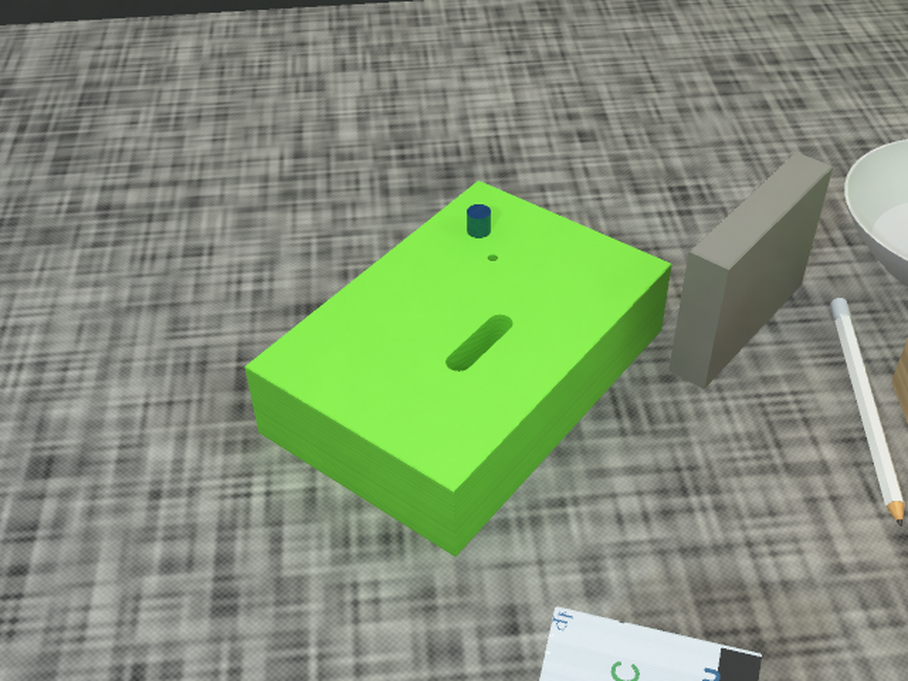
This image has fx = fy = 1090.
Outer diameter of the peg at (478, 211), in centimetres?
1.1
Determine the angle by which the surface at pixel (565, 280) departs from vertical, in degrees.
90
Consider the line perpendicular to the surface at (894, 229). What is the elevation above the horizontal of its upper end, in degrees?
90
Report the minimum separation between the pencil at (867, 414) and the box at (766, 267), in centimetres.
1.8
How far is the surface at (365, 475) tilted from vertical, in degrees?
0
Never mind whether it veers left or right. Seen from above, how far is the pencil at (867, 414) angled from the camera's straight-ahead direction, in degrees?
5
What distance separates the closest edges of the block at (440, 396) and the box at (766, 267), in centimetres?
1.6
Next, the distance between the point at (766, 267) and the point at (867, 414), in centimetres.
7.4
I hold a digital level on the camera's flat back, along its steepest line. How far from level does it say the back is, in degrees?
46
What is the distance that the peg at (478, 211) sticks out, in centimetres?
1.1
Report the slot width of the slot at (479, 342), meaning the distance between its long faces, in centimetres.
1.1
